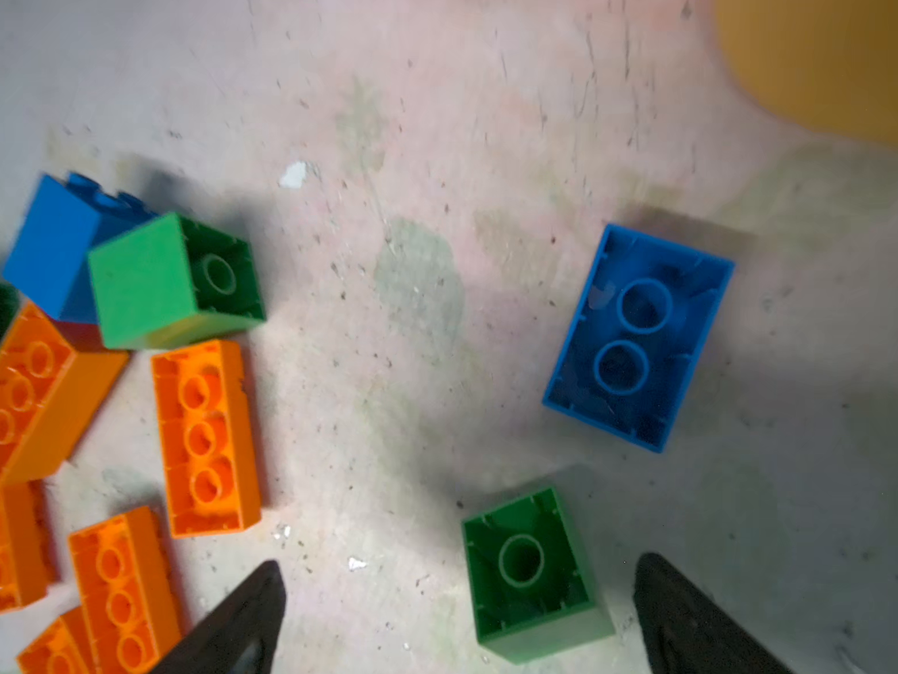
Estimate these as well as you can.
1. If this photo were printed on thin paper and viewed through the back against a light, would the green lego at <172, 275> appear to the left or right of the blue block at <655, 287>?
Right.
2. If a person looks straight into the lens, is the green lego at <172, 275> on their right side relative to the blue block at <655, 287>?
Yes.
